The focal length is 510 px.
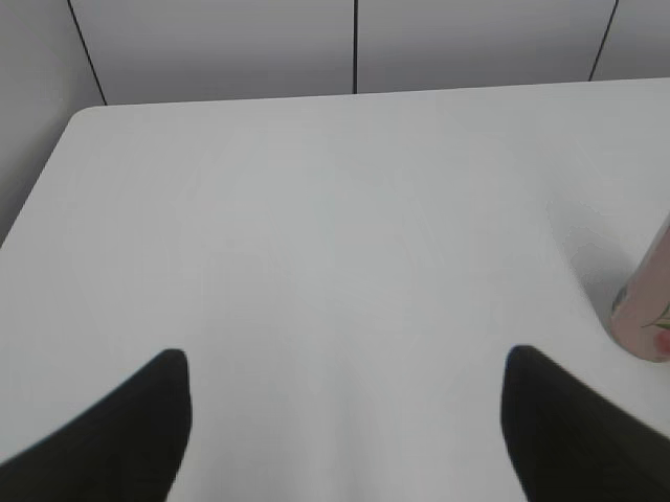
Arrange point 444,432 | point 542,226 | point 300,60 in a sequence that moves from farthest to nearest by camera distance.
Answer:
point 300,60 → point 542,226 → point 444,432

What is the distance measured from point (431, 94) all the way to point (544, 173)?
21.2cm

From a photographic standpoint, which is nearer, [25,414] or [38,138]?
[25,414]

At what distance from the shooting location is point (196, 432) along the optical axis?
35.0 cm

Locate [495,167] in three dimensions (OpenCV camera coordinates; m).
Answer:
(0.179, -0.079, 0.585)

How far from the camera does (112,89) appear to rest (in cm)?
72.8

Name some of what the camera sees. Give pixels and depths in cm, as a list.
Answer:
- master kong oolong tea bottle (647, 319): 38.2 cm
- bare white table (315, 230): 50.3 cm

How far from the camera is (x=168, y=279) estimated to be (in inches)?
17.78

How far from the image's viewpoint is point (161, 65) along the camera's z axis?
2.334ft

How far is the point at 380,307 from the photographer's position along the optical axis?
1.418ft

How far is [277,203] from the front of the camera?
53.3 centimetres

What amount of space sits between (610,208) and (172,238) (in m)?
0.442

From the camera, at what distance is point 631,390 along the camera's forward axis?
1.245 feet

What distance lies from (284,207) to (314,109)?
0.209 metres

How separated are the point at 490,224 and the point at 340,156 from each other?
0.624 feet

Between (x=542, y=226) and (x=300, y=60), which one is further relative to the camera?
(x=300, y=60)

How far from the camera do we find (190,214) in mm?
517

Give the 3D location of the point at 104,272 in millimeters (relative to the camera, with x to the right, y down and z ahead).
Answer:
(-206, 31, 457)
